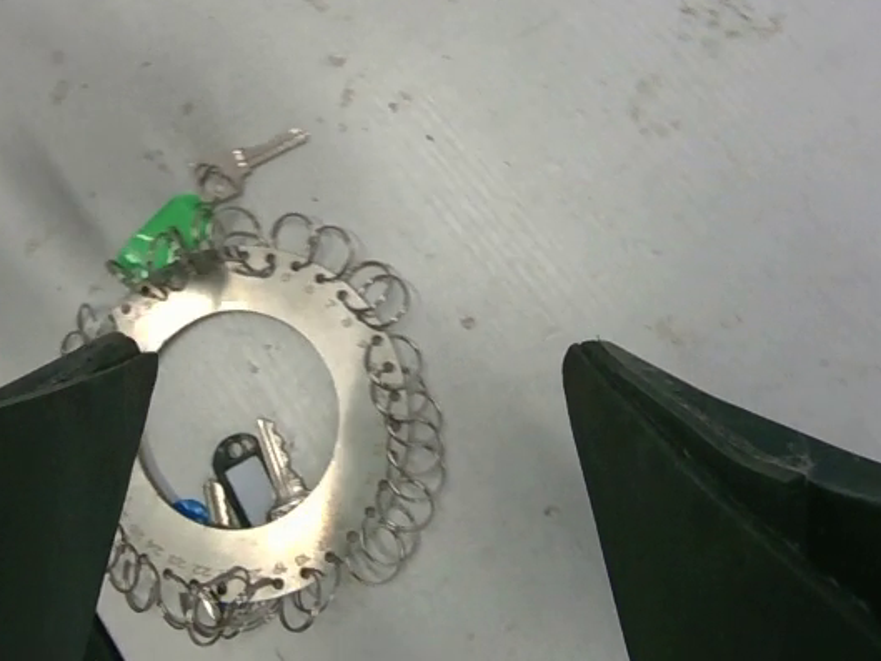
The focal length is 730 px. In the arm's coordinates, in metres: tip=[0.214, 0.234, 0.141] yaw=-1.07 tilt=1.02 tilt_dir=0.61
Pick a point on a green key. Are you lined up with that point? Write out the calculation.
Green key: pixel (147, 253)
Spot straight below the gripper: (423, 354)
Gap right in the picture ≈ -0.118 m
Gap up in the picture ≈ 0.043 m
Picture right, in the arm's axes = (cos(yaw), sin(yaw)) = (cos(-1.07), sin(-1.07)) = (0.480, -0.877)
Picture up, in the arm's axes = (-sin(yaw), cos(yaw)) = (0.877, 0.480)
Move = gap right × picture right + gap up × picture up = -0.118 × (0.480, -0.877) + 0.043 × (0.877, 0.480) = (-0.019, 0.124) m
Target = tip + move = (0.214, 0.234) + (-0.019, 0.124) = (0.195, 0.358) m
Distance to move = √((-0.019)² + 0.124²) = 0.125 m
Lined up (within 0.02 m)? 0.125 ≥ 0.02, so no
